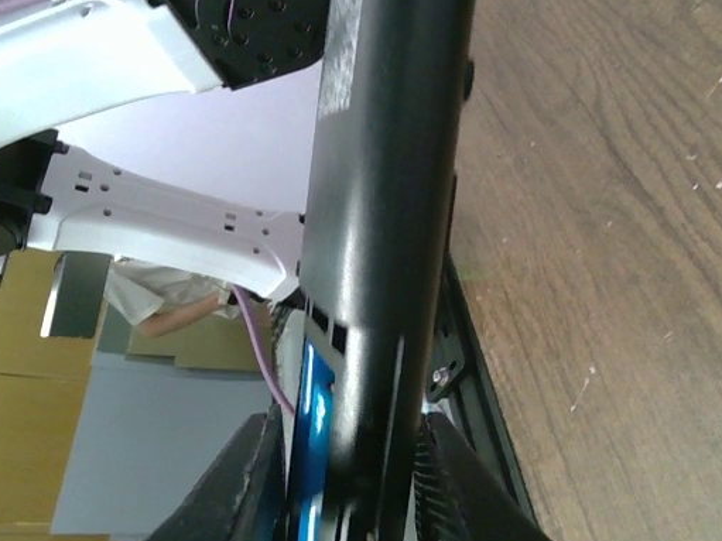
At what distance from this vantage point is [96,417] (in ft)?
10.75

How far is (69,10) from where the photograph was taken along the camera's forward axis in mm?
238

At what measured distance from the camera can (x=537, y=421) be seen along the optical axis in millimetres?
379

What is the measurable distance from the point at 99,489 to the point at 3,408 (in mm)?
781

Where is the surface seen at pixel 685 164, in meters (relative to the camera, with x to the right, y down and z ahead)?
(0.181, -0.059, 0.303)

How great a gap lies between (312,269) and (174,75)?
210 millimetres

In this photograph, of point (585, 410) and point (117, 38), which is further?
point (585, 410)

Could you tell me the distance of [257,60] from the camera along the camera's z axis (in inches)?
9.40

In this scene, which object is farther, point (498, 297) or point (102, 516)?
point (102, 516)

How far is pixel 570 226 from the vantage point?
0.38 metres

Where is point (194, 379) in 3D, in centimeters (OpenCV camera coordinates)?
(-106.5, 69.2, 354.9)

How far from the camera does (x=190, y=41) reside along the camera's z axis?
23.5 cm

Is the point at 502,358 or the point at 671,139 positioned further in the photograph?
the point at 502,358

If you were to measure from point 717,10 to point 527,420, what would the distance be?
0.28 meters

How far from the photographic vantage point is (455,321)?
48.5 centimetres

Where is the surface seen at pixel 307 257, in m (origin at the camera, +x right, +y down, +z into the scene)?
(-0.008, -0.002, 0.087)

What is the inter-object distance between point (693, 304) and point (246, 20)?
25.9cm

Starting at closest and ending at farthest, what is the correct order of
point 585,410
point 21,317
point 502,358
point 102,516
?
point 585,410, point 502,358, point 102,516, point 21,317

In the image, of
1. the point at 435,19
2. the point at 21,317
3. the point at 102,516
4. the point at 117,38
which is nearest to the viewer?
the point at 435,19

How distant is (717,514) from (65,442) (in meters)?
3.62

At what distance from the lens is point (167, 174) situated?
76.2 cm

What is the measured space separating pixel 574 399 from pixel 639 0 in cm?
26.5

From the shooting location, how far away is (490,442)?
1.379 ft
